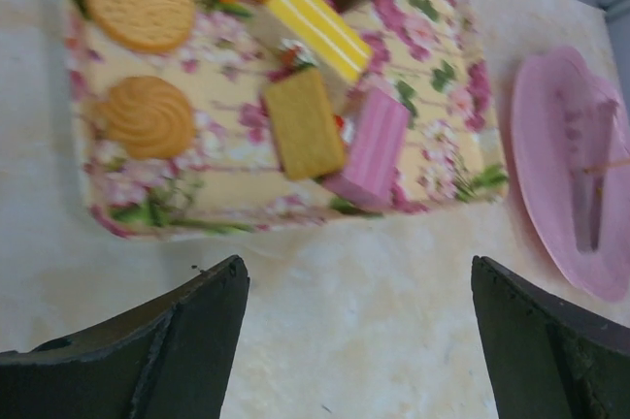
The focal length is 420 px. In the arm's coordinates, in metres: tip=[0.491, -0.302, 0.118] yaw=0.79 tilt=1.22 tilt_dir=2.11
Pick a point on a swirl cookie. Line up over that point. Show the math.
Swirl cookie: pixel (147, 112)
Spot straight below the gripper: (260, 287)
Gap right in the image ≈ -0.068 m
Gap up in the image ≈ 0.073 m
Image right, in the arm's axes = (cos(yaw), sin(yaw)) = (cos(0.79), sin(0.79)) = (0.704, 0.710)
Image up, in the arm's axes = (-sin(yaw), cos(yaw)) = (-0.710, 0.704)
Move = gap right × image right + gap up × image up = -0.068 × (0.704, 0.710) + 0.073 × (-0.710, 0.704) = (-0.100, 0.003) m
New position = tip + move = (0.491, -0.302) + (-0.100, 0.003) = (0.391, -0.299) m
Distance to move = √((-0.100)² + 0.003²) = 0.100 m
Lined up before moving (within 0.02 m)? 0.100 ≥ 0.02, so no
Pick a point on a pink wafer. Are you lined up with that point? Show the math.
Pink wafer: pixel (361, 182)
Spot straight below the gripper: (260, 287)
Gap right in the image ≈ 0.043 m
Gap up in the image ≈ 0.058 m
Image right, in the arm's axes = (cos(yaw), sin(yaw)) = (cos(0.79), sin(0.79)) = (0.704, 0.710)
Image up, in the arm's axes = (-sin(yaw), cos(yaw)) = (-0.710, 0.704)
Move = gap right × image right + gap up × image up = 0.043 × (0.704, 0.710) + 0.058 × (-0.710, 0.704) = (-0.011, 0.071) m
New position = tip + move = (0.491, -0.302) + (-0.011, 0.071) = (0.480, -0.231) m
Distance to move = √((-0.011)² + 0.071²) = 0.072 m
Lined up (within 0.02 m)? 0.072 ≥ 0.02, so no
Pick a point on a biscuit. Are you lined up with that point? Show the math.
Biscuit: pixel (304, 128)
Spot straight below the gripper: (260, 287)
Gap right in the image ≈ 0.009 m
Gap up in the image ≈ 0.083 m
Image right, in the arm's axes = (cos(yaw), sin(yaw)) = (cos(0.79), sin(0.79)) = (0.704, 0.710)
Image up, in the arm's axes = (-sin(yaw), cos(yaw)) = (-0.710, 0.704)
Move = gap right × image right + gap up × image up = 0.009 × (0.704, 0.710) + 0.083 × (-0.710, 0.704) = (-0.053, 0.065) m
New position = tip + move = (0.491, -0.302) + (-0.053, 0.065) = (0.438, -0.237) m
Distance to move = √((-0.053)² + 0.065²) = 0.084 m
Lined up (within 0.02 m)? 0.084 ≥ 0.02, so no
